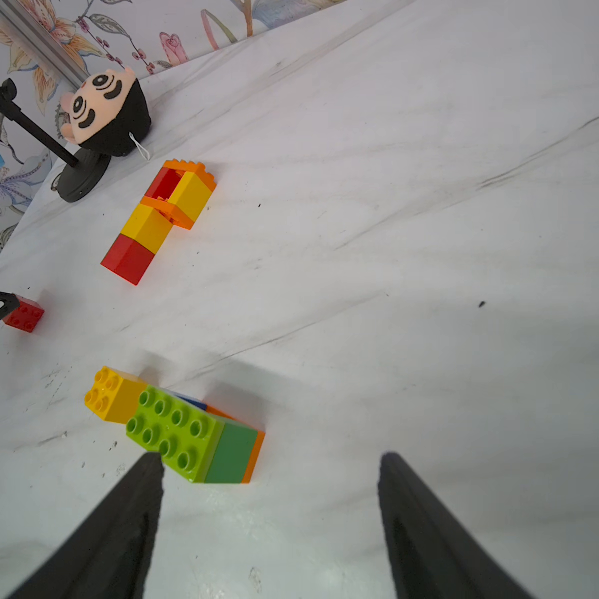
(1) From the camera's view, does the yellow brick at pixel column 148, row 225 add to the count of things on the gripper's right side?
Solution: no
(2) Were both items moved onto the same ray from the camera without changing their distances, which would be the occluder, the green brick at pixel column 168, row 427 or the yellow brick at pixel column 148, row 225?
Solution: the green brick
(3) Are both of these false from the camera's view: 'the green brick at pixel column 168, row 427 is right of the gripper' and 'the gripper is left of the green brick at pixel column 168, row 427'?
Solution: yes
(4) If the goal is to get the yellow brick at pixel column 148, row 225 farther from the photo's vertical midline, should I tap its left or right side?
Solution: right
